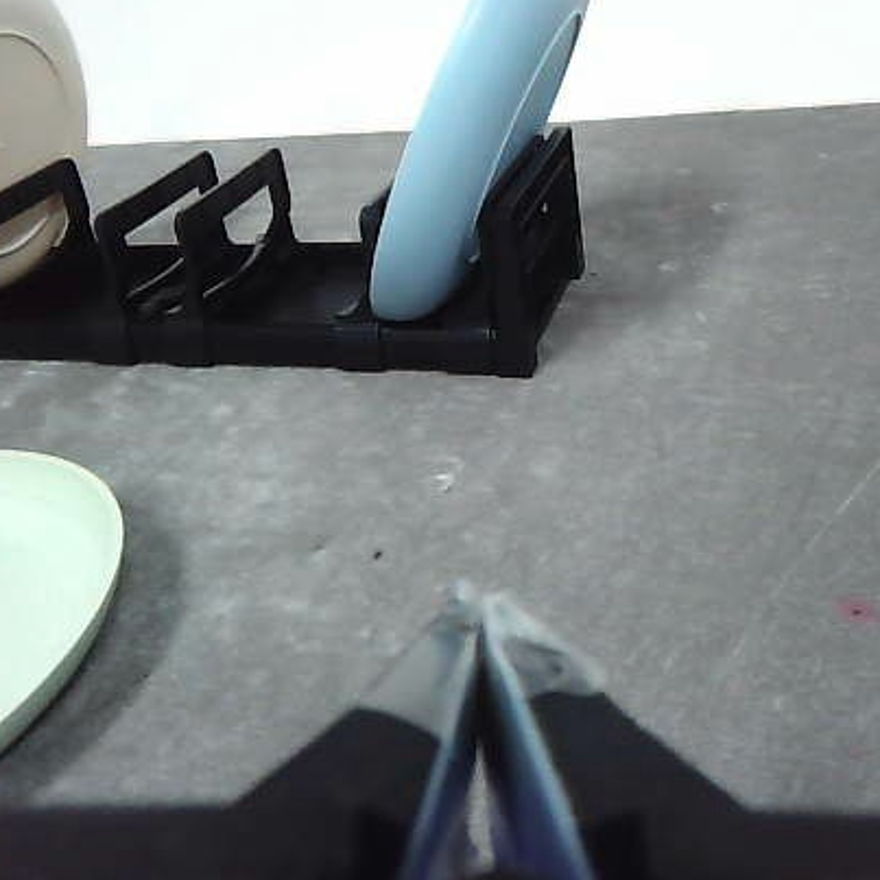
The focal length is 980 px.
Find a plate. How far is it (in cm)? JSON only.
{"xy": [7, 549], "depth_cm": 37.6}
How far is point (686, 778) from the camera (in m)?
0.085
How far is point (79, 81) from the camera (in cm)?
55.7
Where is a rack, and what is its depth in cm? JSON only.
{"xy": [206, 298], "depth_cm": 48.4}
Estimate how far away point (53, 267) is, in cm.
57.3
